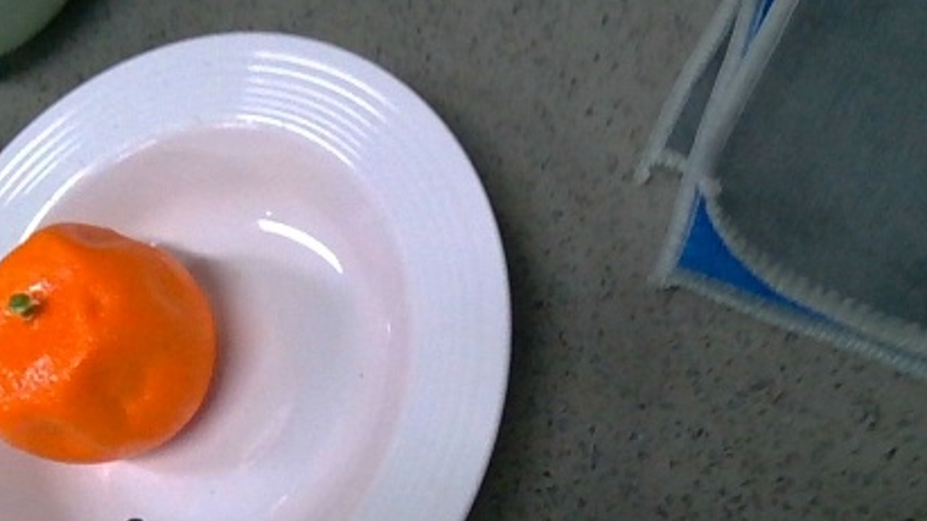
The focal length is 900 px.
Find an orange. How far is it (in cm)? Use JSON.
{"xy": [89, 325], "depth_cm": 25.0}
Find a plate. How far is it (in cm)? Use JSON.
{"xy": [323, 206], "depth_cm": 29.6}
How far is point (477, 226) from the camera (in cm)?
25.5
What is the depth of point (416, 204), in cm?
26.6
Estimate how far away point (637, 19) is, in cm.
29.0
